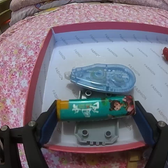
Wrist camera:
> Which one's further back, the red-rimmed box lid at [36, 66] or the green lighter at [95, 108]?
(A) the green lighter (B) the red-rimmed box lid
B
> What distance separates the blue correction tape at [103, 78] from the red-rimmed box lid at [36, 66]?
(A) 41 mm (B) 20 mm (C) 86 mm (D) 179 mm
C
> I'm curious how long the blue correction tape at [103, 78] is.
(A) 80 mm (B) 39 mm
A
